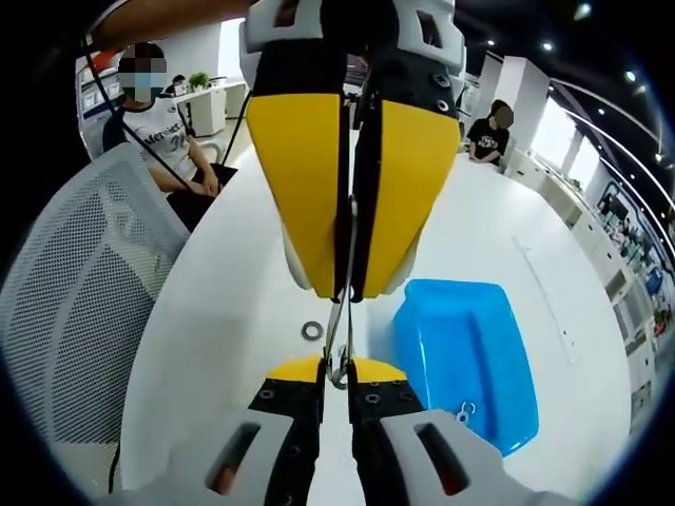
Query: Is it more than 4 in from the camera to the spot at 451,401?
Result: Yes.
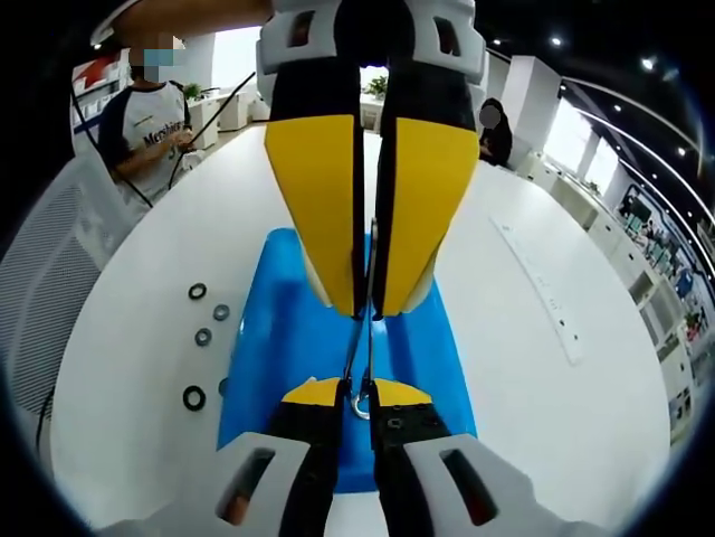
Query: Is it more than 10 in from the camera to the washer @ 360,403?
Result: No.
